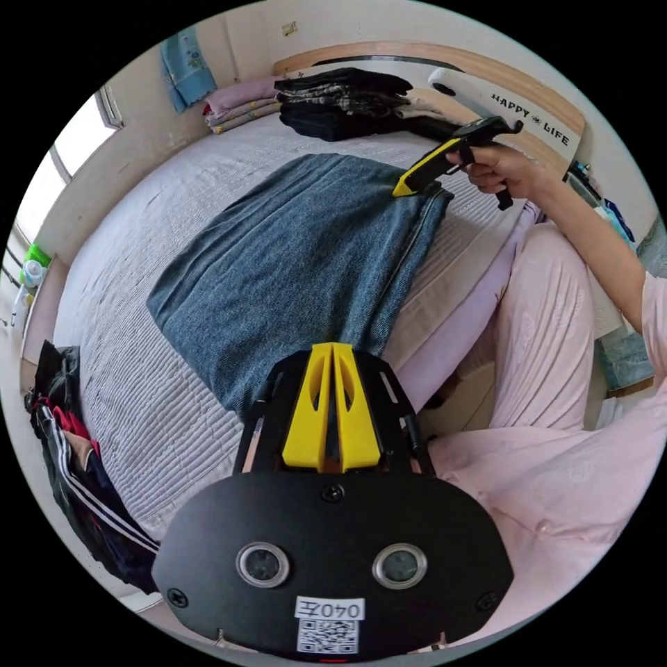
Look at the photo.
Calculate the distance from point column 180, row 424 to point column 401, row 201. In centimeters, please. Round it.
About 38 centimeters.
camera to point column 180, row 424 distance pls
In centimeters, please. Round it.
About 18 centimeters.
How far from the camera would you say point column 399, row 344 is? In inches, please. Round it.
About 8 inches.
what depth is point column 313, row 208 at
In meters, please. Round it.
About 0.21 meters.
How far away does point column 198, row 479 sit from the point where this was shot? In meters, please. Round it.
About 0.16 meters.
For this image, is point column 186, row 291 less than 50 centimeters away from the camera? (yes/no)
Yes.
